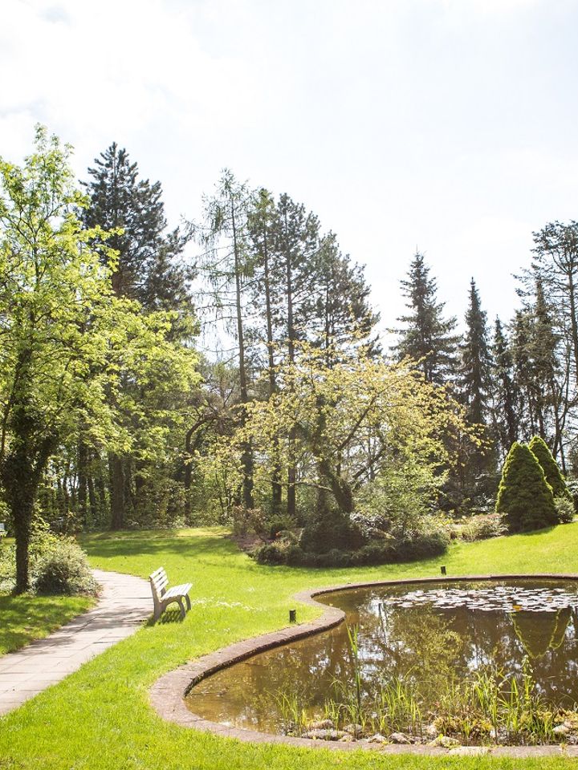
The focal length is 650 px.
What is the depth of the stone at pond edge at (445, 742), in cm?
540.2
